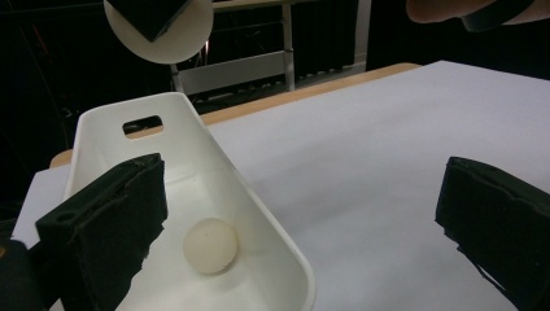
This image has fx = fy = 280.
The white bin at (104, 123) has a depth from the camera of 28.3 centimeters.
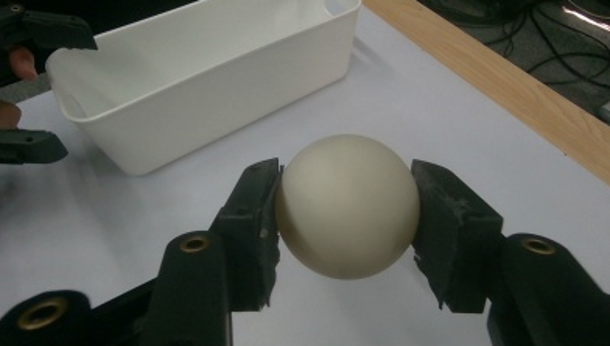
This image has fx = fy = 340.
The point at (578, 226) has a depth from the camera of 29.5 centimeters.
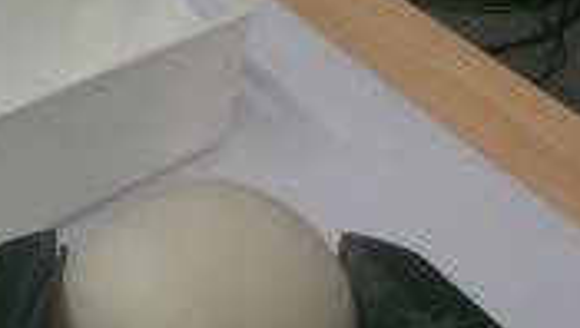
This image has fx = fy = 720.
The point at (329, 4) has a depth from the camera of 55.1 centimeters.
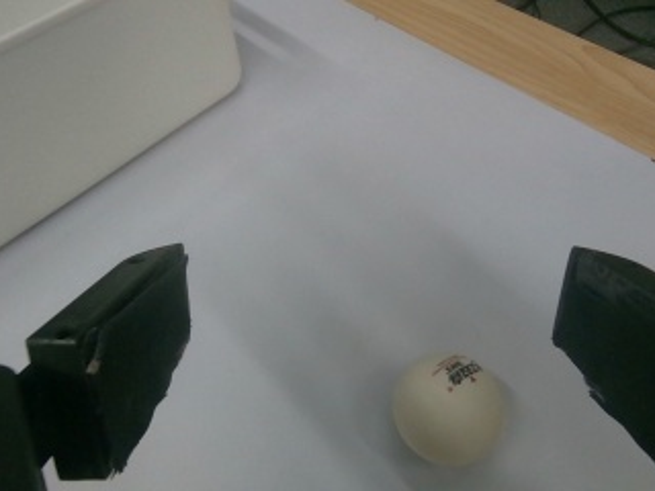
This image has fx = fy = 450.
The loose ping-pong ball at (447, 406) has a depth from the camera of 15.0 centimeters.
